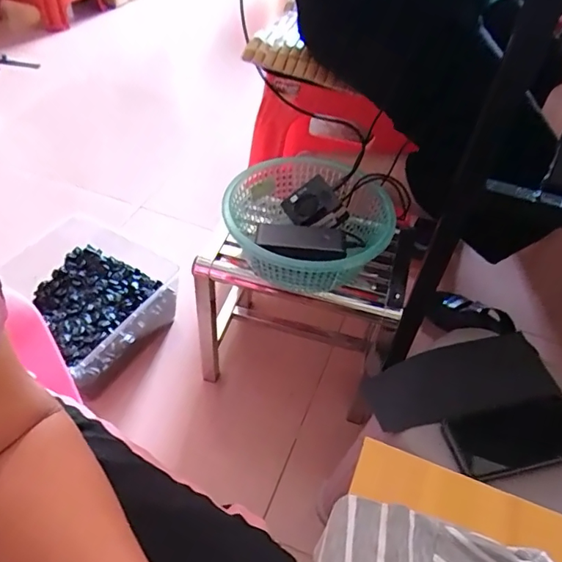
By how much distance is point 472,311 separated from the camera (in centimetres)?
106.4

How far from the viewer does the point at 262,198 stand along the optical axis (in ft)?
2.600

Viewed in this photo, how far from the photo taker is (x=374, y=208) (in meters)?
0.748

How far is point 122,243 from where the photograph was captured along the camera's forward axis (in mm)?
1039

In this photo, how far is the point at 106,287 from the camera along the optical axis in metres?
1.008

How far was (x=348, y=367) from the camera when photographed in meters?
0.919

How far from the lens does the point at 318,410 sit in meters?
0.938

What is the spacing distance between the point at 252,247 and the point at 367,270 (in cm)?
22.2

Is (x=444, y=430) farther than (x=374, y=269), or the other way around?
(x=374, y=269)

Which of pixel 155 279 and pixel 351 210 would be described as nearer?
pixel 351 210

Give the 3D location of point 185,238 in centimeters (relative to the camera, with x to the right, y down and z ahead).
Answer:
(-22.3, -10.1, 115.0)

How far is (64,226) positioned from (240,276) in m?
0.531

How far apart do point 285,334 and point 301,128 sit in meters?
0.539

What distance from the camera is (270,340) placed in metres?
0.958

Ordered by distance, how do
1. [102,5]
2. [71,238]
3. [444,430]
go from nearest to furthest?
[444,430] < [71,238] < [102,5]

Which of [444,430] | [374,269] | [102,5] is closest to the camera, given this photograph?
[444,430]

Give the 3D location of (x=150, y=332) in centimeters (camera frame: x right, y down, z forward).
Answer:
(-26.7, 10.6, 100.4)

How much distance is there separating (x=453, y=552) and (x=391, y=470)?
65 mm

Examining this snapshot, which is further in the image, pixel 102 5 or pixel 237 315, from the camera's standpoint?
pixel 102 5

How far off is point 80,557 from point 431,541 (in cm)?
20.5

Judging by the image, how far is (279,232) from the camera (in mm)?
716

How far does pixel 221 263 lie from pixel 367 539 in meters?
0.506

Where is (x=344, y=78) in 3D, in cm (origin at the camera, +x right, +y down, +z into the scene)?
(10.6, -33.8, 82.0)
